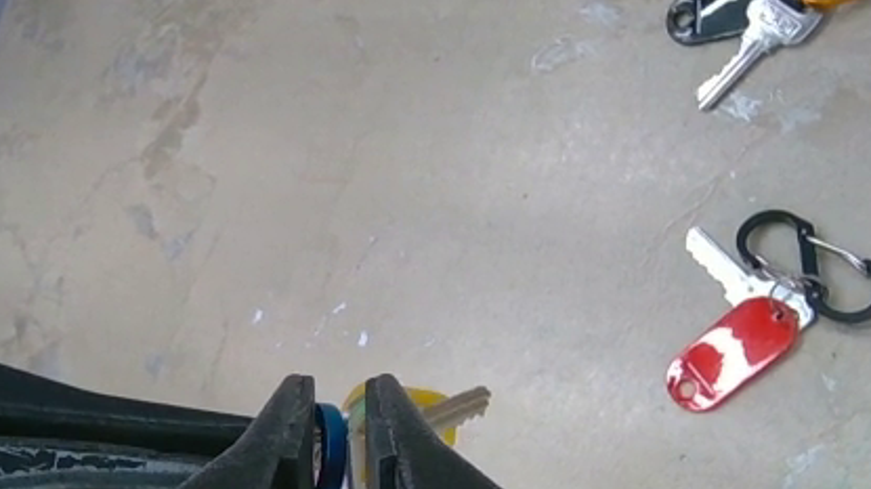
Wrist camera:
The red-headed key is roughly 2 centimetres across.
The range from the camera to the red-headed key is 28 centimetres.
The physical length of the red-headed key comes to roughly 5 centimetres.
